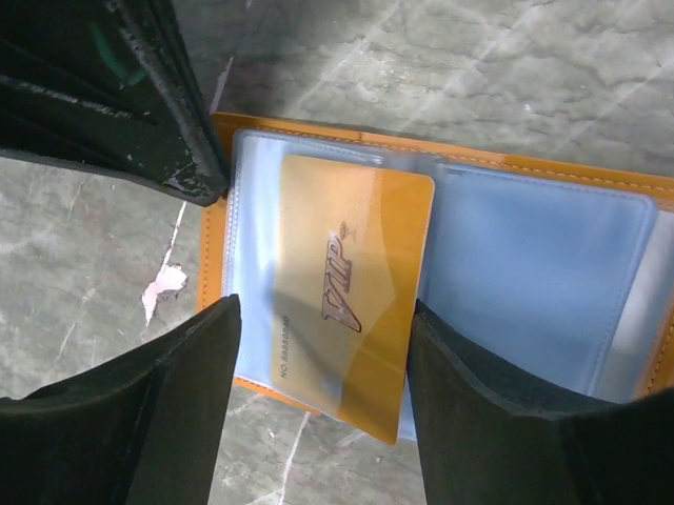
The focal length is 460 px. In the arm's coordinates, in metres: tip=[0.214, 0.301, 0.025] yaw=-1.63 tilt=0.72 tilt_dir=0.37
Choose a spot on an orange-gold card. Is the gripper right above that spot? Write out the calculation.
Orange-gold card: pixel (354, 207)
Going straight down, the gripper lands at: (318, 307)
Error right in the image ~ 0.012 m
Error up in the image ~ 0.033 m
Image right, in the arm's axes = (cos(yaw), sin(yaw)) = (cos(-1.63), sin(-1.63)) = (-0.059, -0.998)
Image up, in the arm's axes = (-sin(yaw), cos(yaw)) = (0.998, -0.059)
Move = error right * image right + error up * image up = 0.012 * (-0.059, -0.998) + 0.033 * (0.998, -0.059) = (0.032, -0.014) m
Target = tip + move = (0.214, 0.301) + (0.032, -0.014) = (0.246, 0.287) m
Length of the move = sqrt(0.032**2 + (-0.014)**2) = 0.035 m
Lined up (within 0.02 m)? 0.035 >= 0.02, so no
